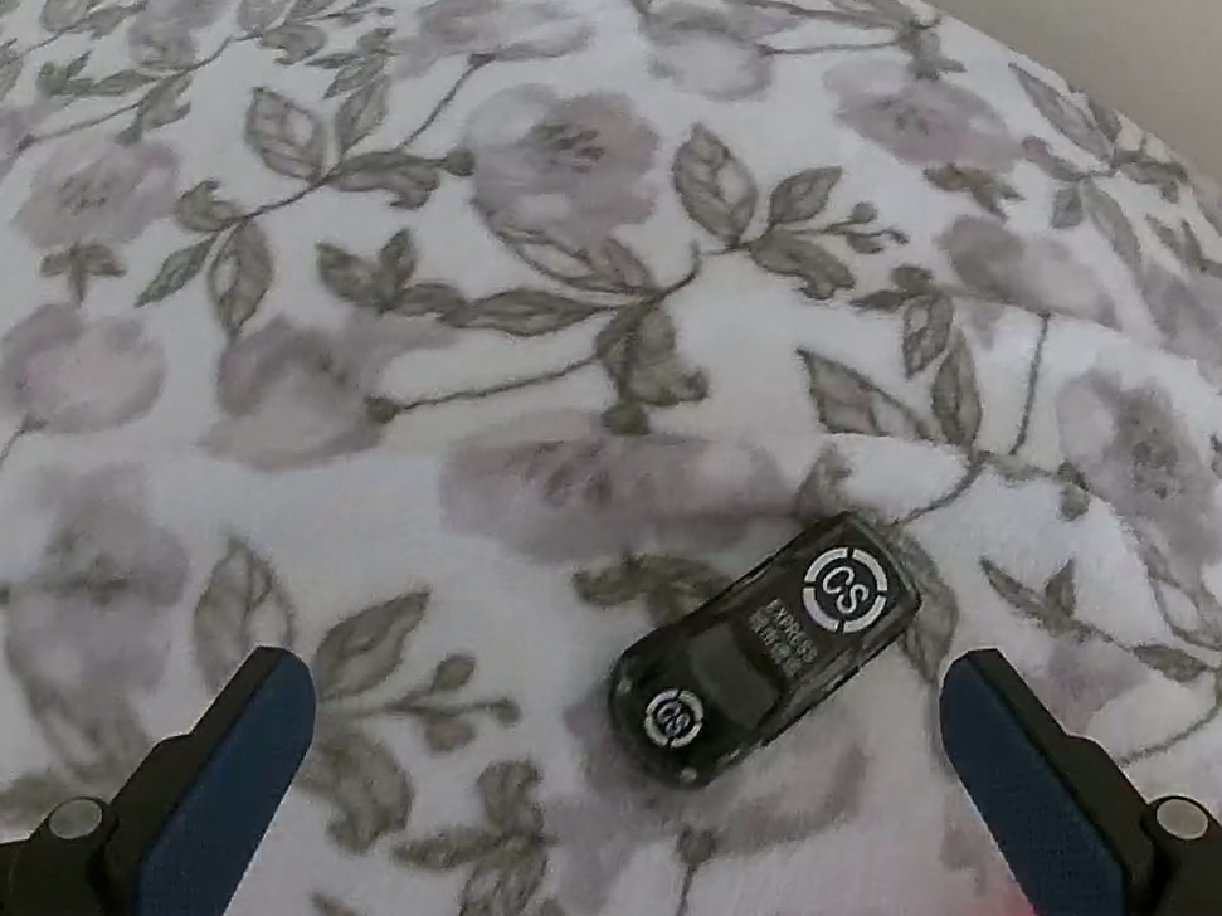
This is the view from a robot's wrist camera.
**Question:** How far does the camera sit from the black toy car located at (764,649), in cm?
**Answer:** 14.6cm

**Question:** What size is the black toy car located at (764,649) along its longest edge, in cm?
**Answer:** 6.9cm

